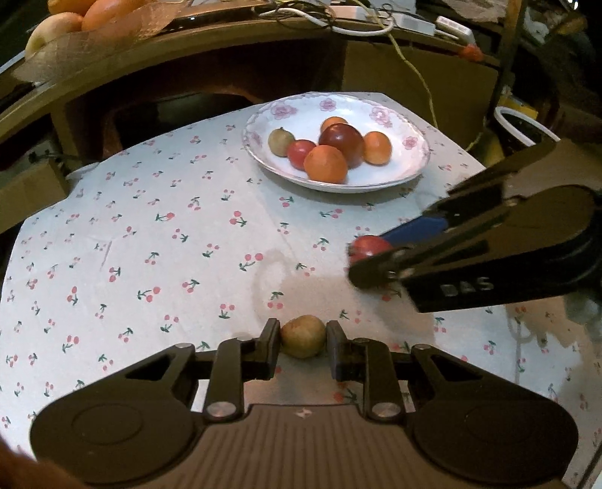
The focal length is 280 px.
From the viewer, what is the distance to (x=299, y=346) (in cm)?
14.1

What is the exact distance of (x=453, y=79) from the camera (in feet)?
1.359

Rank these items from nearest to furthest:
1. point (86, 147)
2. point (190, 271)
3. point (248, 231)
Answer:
point (190, 271)
point (248, 231)
point (86, 147)

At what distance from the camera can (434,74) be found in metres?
0.393

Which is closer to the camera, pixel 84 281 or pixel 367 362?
pixel 367 362

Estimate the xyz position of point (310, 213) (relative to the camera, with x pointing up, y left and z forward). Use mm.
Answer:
(38, -6, 228)

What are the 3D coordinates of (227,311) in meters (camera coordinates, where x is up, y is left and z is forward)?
(-0.033, 0.050, 0.176)

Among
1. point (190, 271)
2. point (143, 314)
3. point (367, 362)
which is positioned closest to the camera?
point (367, 362)

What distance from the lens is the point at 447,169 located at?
27.4 cm

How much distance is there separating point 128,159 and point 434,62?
1.707 feet

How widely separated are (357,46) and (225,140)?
252mm

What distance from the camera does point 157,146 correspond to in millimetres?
291

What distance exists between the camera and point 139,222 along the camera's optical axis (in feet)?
0.718

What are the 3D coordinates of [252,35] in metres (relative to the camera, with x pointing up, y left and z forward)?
(0.272, 0.061, 0.254)

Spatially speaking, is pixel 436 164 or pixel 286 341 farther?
pixel 436 164

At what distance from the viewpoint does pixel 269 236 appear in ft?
0.698

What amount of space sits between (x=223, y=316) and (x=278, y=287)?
4.2 cm

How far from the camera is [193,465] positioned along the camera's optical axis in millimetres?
40

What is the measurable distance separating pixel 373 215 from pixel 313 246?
6.1 centimetres

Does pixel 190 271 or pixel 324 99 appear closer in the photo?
pixel 190 271

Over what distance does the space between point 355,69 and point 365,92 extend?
43 mm

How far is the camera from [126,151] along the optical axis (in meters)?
0.288

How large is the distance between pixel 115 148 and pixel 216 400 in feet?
1.267
